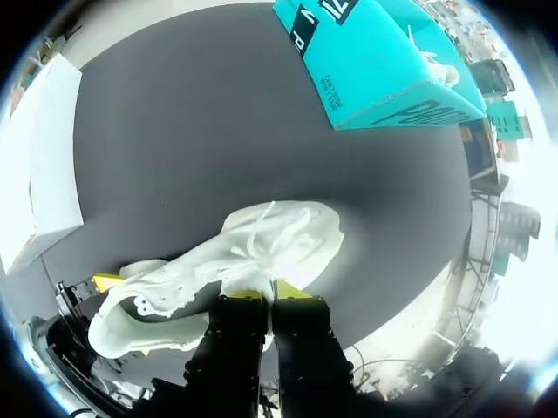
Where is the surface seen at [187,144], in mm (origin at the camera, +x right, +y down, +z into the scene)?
(-99, -77, 185)

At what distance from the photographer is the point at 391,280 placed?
10.79 inches

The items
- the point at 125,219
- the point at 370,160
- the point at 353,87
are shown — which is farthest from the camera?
the point at 370,160

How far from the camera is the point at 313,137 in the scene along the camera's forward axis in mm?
215

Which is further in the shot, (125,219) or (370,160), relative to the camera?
(370,160)

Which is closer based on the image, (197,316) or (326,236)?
(326,236)

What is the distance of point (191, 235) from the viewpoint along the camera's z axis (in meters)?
0.197

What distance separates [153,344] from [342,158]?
31.7cm

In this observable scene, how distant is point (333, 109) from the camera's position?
19.5 cm

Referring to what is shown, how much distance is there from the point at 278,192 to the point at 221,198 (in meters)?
0.065

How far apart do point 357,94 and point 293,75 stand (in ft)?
0.339

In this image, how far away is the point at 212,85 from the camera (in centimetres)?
18.2

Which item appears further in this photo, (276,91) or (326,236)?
(276,91)

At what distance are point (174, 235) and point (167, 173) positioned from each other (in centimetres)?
7.2

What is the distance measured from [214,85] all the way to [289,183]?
0.514 feet

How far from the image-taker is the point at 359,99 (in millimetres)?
147

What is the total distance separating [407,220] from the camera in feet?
0.878

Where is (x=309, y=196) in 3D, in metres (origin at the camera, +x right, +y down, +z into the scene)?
(0.044, -0.018, 0.221)

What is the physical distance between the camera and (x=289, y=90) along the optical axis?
202 millimetres

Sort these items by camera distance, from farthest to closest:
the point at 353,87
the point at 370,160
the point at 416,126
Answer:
the point at 416,126, the point at 370,160, the point at 353,87

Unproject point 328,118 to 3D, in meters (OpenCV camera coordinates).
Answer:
(0.074, -0.123, 0.217)

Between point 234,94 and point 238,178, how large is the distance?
107 mm

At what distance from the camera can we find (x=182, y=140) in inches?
7.21
